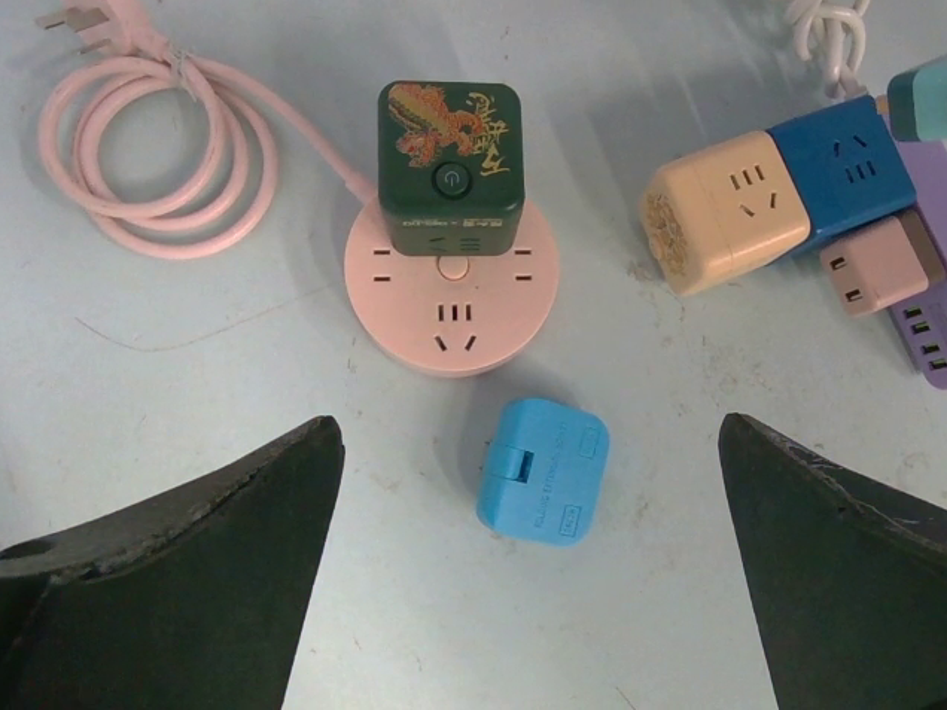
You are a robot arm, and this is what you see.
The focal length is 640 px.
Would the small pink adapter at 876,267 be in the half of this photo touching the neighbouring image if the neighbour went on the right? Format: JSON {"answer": "yes"}
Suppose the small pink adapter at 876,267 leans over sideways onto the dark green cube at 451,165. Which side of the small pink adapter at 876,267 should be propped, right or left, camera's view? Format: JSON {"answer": "left"}
